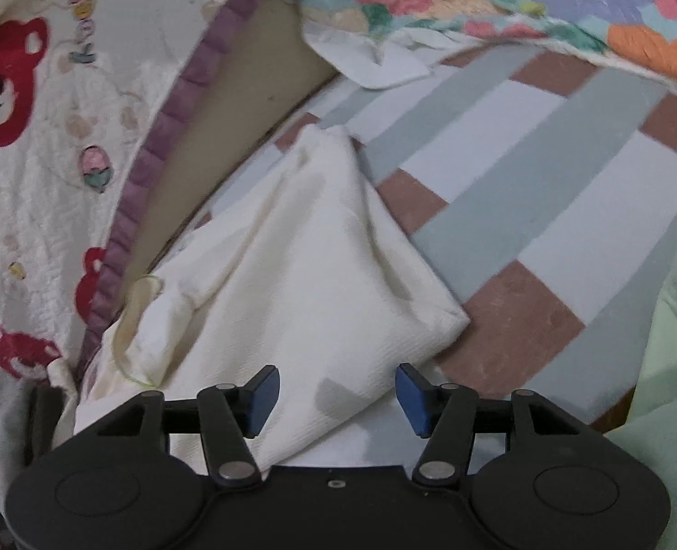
Prompt: What is the direct line distance between point x=517, y=113 and point x=602, y=287? Use cm. Just the number.
Response: 15.1

Prompt: Give me the difference in range between point x=306, y=127 and point x=570, y=266, the first being farther. Use cm. Just the number.
Response: 23.2

Prompt: Determine whether point x=602, y=287 or point x=230, y=539 is closer to the camera.
Response: point x=230, y=539

Prompt: Which is farther from the spot the photo was taken from, point x=433, y=114 or point x=234, y=103?
Response: point x=234, y=103

